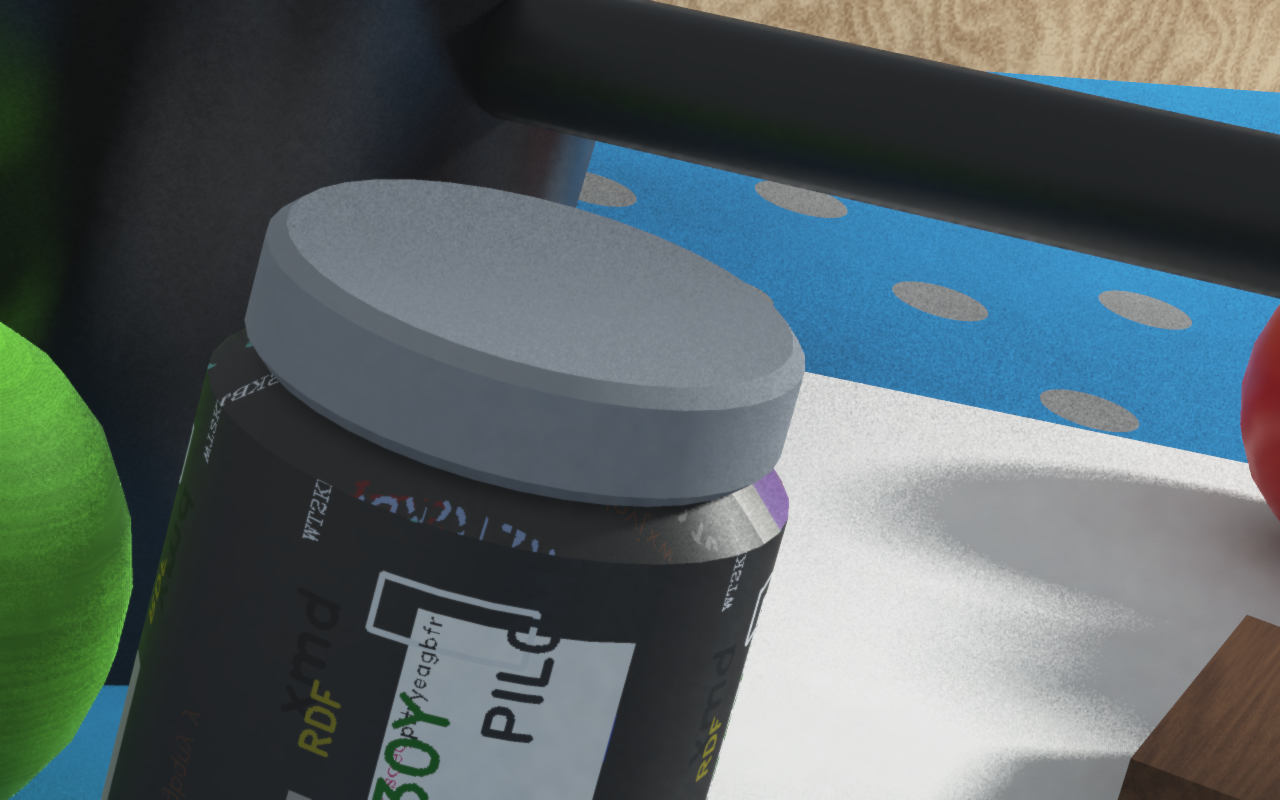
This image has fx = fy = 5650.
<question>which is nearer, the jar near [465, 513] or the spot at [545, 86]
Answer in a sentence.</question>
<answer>The jar near [465, 513] sits closer.</answer>
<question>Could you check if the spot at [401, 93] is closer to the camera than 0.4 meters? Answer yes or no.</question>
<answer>no</answer>
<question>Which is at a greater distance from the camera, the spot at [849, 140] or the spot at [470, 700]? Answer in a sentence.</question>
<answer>The spot at [849, 140] lies farther out.</answer>
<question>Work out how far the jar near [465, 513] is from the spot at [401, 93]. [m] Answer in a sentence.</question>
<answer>It's about 0.198 meters.</answer>
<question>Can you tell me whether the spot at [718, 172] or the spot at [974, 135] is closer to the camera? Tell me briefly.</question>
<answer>The spot at [974, 135], it seems.</answer>
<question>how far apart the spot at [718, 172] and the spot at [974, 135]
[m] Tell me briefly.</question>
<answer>Straight line: 0.382 meters.</answer>
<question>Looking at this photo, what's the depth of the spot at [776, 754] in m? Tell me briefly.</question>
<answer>Maybe 0.888 meters.</answer>
